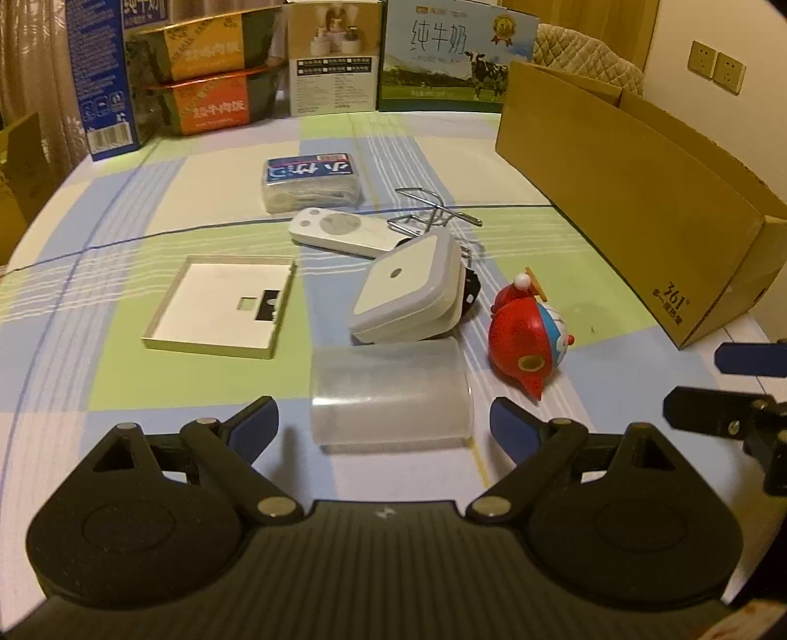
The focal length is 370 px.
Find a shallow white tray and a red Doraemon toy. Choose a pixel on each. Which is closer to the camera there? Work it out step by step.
Shallow white tray: at (221, 305), depth ~ 22.3 cm
Red Doraemon toy: at (526, 336), depth ~ 17.2 cm
Depths: 17.2 < 22.3
Closer: red Doraemon toy
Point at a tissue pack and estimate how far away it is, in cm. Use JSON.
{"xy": [312, 182], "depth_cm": 28.8}
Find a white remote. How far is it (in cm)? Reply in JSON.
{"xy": [339, 231], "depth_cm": 26.8}
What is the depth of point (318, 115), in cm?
47.1
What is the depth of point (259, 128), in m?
0.44
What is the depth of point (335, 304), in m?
0.23
